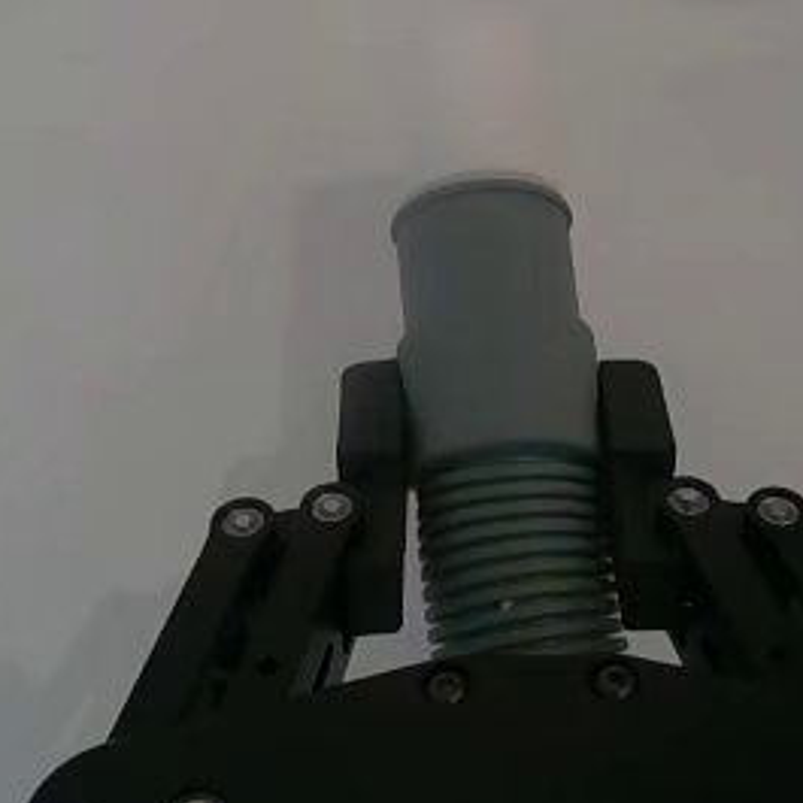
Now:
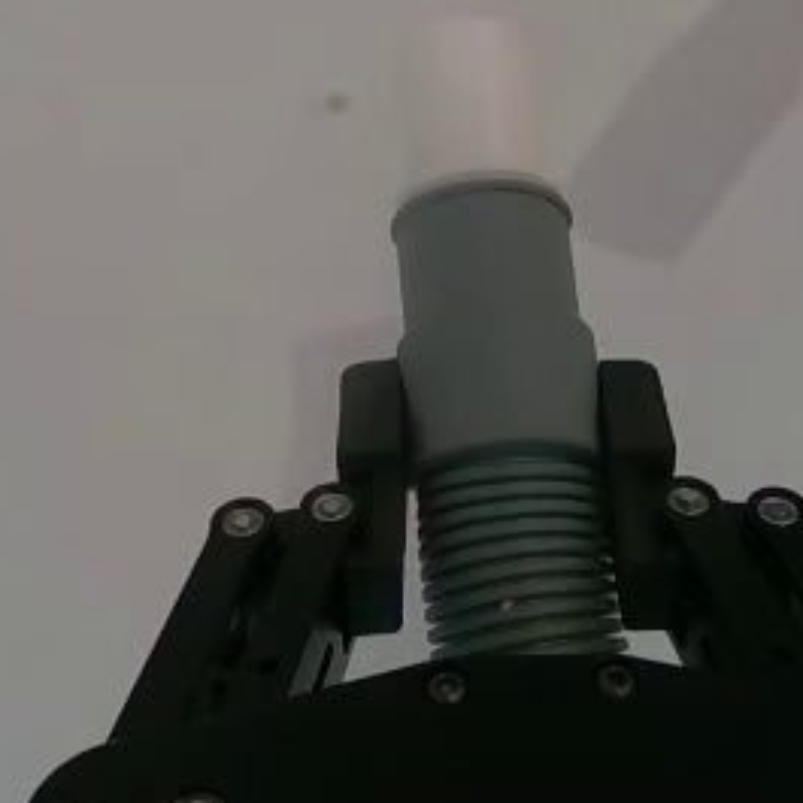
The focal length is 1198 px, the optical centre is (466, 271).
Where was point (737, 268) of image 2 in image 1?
out of view
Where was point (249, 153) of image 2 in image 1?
out of view
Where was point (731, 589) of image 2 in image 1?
on the gripper
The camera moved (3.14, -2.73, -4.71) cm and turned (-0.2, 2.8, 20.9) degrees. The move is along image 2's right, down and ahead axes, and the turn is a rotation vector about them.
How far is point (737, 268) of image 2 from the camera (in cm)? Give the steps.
Same point in image 1: out of view, so can't triangulate
Depth by eye ≈ 24.3 cm
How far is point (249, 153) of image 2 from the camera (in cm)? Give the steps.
Same point in image 1: out of view, so can't triangulate
Depth by eye ≈ 28.0 cm
